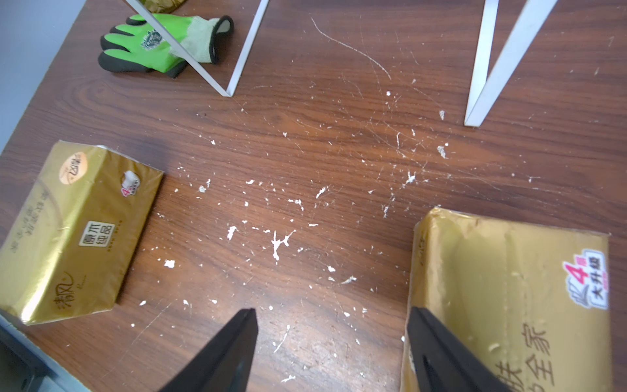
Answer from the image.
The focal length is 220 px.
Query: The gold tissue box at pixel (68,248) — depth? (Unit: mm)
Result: 210 mm
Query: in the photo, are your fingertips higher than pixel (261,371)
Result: Yes
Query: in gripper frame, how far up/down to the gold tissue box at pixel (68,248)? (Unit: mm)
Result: Down by 47 mm
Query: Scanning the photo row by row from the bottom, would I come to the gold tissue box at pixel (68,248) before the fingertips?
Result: No
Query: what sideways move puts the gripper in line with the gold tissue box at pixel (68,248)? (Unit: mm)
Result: Left by 251 mm
